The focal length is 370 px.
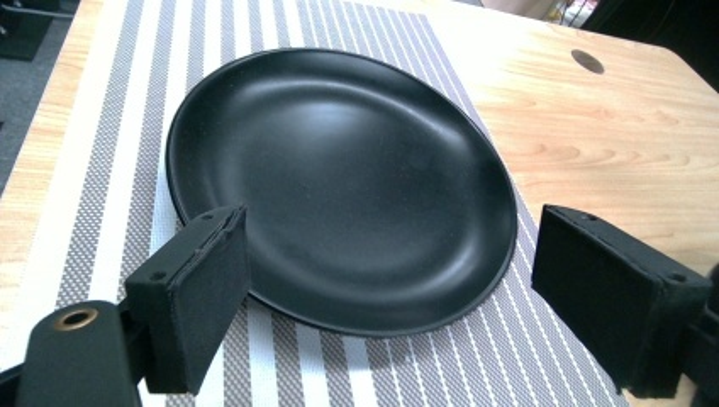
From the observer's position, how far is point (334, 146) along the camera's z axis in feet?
0.844

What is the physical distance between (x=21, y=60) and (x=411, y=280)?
1.324 meters

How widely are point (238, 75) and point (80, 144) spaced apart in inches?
3.85

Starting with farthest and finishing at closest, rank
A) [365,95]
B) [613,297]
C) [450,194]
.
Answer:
[365,95] → [450,194] → [613,297]

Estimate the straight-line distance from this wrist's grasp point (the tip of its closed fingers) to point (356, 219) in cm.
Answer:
11.5

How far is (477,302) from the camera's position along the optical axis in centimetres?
18.6

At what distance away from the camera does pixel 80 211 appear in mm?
182

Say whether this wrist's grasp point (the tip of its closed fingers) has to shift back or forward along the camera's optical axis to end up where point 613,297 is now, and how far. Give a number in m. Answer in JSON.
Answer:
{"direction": "back", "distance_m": 0.044}

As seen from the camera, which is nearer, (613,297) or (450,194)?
(613,297)

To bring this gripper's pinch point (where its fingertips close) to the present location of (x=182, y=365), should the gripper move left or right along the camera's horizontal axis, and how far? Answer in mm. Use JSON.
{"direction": "left", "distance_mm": 40}

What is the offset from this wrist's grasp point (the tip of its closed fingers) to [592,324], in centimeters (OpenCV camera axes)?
(3.8, 1.7, -3.9)

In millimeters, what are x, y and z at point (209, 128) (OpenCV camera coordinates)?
(-89, -45, 216)

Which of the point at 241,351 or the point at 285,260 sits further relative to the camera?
the point at 285,260

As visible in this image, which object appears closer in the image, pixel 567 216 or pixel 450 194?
pixel 567 216

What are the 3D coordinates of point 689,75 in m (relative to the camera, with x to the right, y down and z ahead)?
(0.504, -0.196, 0.559)

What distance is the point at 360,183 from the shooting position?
0.243m

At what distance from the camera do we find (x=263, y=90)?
250 millimetres

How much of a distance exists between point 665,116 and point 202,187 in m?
0.539

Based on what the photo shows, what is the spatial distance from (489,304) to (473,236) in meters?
0.042

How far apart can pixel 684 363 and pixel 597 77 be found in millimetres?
504

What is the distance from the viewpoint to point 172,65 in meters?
0.257

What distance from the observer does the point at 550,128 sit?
359 millimetres

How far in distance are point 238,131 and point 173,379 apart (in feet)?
0.619

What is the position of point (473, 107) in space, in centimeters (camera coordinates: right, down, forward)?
(10.5, -8.8, 33.8)

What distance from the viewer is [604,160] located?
355 millimetres

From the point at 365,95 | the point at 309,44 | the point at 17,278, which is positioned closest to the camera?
the point at 17,278

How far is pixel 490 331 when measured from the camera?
0.694 feet
